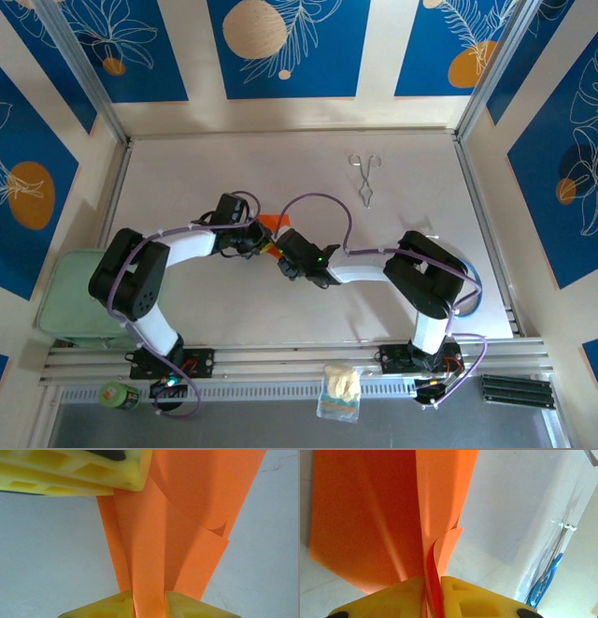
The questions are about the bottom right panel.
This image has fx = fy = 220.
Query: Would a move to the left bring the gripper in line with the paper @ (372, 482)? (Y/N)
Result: Y.
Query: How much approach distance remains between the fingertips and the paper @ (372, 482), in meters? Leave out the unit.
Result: 0.014
